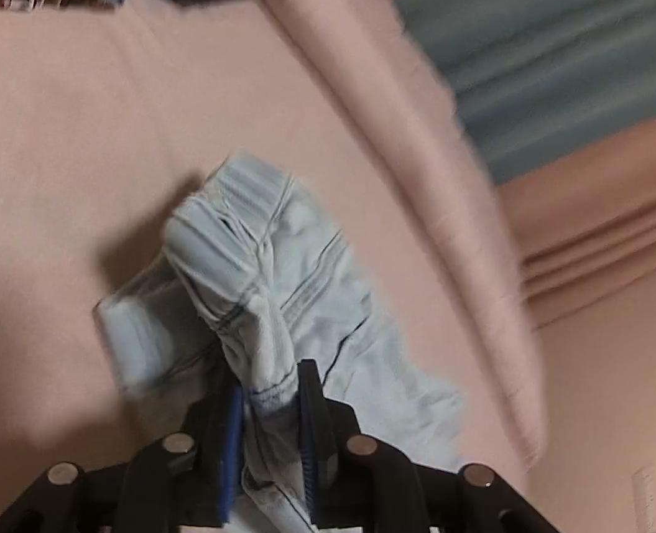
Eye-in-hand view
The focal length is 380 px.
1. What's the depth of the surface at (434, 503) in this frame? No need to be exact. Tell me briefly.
6 cm or so.
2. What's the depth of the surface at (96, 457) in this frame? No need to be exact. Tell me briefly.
9 cm or so.
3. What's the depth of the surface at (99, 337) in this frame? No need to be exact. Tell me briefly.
10 cm or so.
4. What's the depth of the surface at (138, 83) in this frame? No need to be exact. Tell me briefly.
16 cm or so.
